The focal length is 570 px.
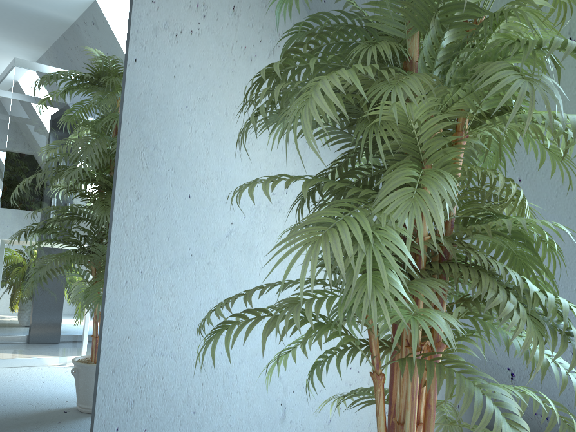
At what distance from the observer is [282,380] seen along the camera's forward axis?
2.41 meters

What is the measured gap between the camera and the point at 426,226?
129 centimetres

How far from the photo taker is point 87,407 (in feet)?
6.36

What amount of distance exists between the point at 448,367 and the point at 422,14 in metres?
0.77

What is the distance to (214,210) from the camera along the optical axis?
87.8 inches

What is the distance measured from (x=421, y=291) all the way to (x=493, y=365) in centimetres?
205

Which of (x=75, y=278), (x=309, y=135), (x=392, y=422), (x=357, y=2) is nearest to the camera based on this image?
(x=309, y=135)

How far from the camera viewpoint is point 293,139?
2.47 meters

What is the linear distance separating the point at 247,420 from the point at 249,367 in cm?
21

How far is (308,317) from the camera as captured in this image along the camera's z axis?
3.59ft

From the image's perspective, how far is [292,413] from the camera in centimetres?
244

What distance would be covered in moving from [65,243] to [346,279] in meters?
1.24

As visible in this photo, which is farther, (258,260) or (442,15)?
(258,260)

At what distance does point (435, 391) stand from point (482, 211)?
426 millimetres

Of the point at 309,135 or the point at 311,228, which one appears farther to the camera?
the point at 311,228

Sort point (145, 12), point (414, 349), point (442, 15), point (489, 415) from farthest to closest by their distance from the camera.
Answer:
1. point (145, 12)
2. point (442, 15)
3. point (489, 415)
4. point (414, 349)

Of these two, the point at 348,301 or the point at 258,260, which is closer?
the point at 348,301

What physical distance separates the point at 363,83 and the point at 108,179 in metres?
1.13

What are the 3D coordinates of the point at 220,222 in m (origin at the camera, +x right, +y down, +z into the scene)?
(-0.27, 0.03, 2.24)

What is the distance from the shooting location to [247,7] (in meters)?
2.34

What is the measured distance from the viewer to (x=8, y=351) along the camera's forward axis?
70.6 inches

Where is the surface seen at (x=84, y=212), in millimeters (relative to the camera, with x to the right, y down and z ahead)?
(-699, -11, 1946)

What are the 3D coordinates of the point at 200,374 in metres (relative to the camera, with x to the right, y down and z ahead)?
(-0.34, 0.61, 2.18)
